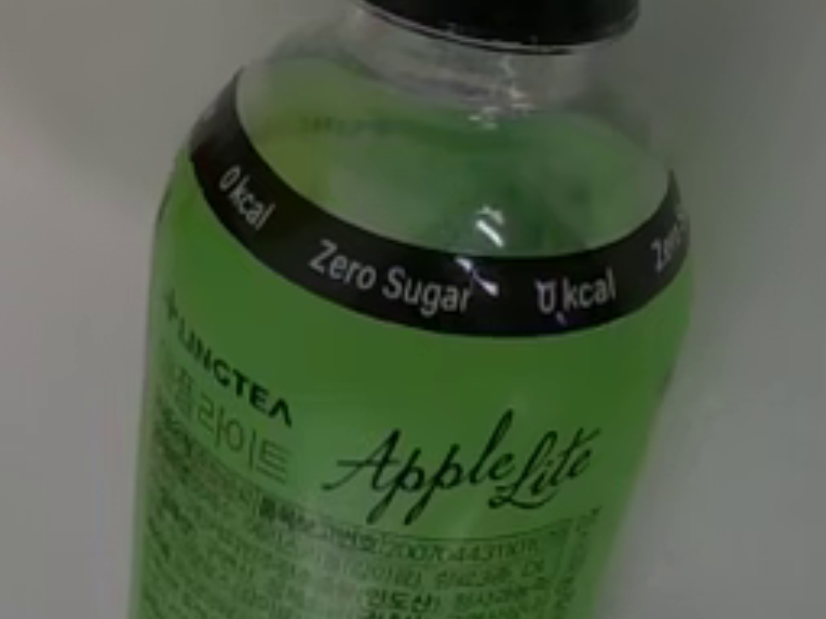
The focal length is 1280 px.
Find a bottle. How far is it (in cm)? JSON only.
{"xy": [413, 338], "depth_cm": 12.3}
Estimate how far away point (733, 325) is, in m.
0.175
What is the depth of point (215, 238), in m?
0.131
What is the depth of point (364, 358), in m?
0.124
